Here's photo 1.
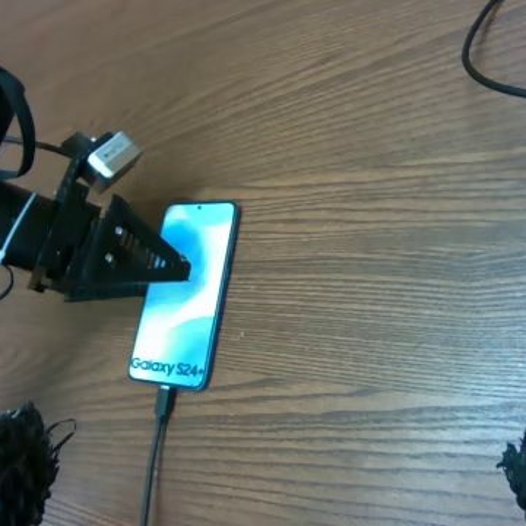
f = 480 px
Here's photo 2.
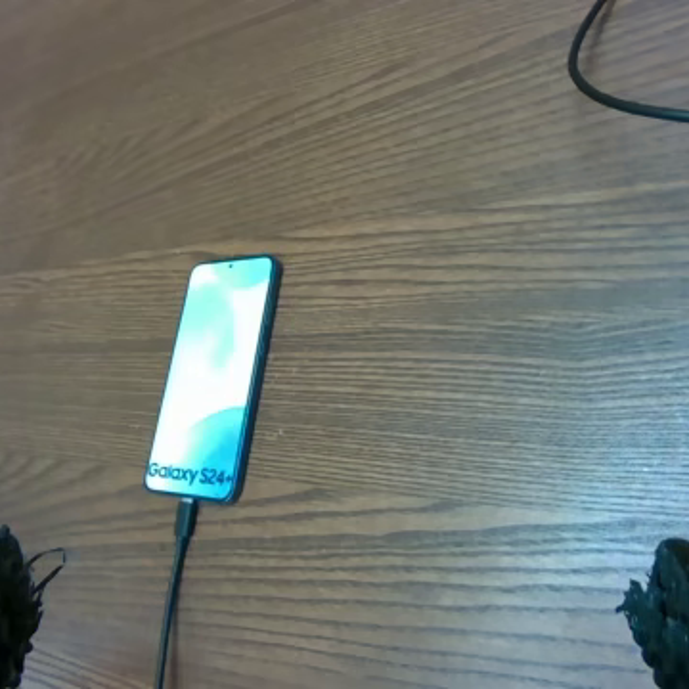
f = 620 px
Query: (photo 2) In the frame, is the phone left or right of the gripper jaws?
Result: left
